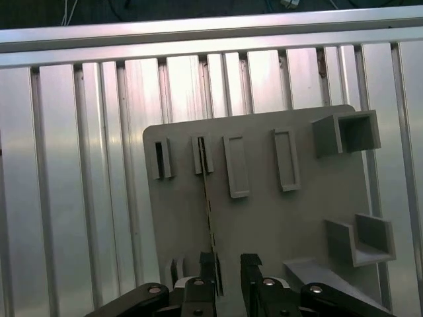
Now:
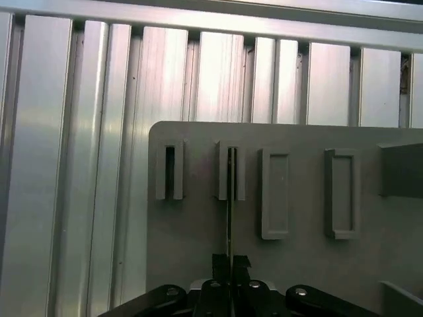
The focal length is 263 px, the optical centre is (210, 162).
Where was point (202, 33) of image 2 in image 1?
[167, 58]
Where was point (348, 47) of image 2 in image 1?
[276, 50]
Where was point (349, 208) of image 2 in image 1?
[290, 166]
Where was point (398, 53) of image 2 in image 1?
[314, 49]
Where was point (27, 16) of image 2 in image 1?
[40, 67]
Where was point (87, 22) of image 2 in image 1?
[83, 64]
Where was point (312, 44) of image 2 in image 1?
[249, 53]
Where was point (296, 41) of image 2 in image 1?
[237, 53]
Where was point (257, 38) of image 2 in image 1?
[208, 55]
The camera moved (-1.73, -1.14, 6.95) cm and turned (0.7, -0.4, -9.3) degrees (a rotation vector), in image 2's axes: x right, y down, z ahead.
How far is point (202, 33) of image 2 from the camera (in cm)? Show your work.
In image 1: (167, 58)
Lens distortion: small
Without the rotation = (167, 58) rotated by (-0.7, 0.4, 9.3) degrees = (186, 56)
Shift in y = 56 − 33 = 23 px
Pixels from centre = 56 − 162 = -106 px
Depth = (focal length × move down − pixels from centre × move ahead) ÷ shift = (263 × (-1.14) − (-106) × 6.95) ÷ 23 = (-299.82 − (-736.7)) ÷ 23 = 436.88 ÷ 23 = 19.0 cm
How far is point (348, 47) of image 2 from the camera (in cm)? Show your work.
In image 1: (276, 50)
Lens distortion: small
Without the rotation = (276, 50) rotated by (-0.7, 0.4, 9.3) degrees = (295, 66)
Shift in x = 295 − 348 = -53 px
Pixels from centre = 295 − 210 = 85 px
Depth = (focal length × move right − pixels from centre × move ahead) ÷ shift = (263 × (-1.73) − 85 × 6.95) ÷ (-53) = (-454.99 − 590.75) ÷ (-53) = -1045.74 ÷ (-53) = 19.7 cm
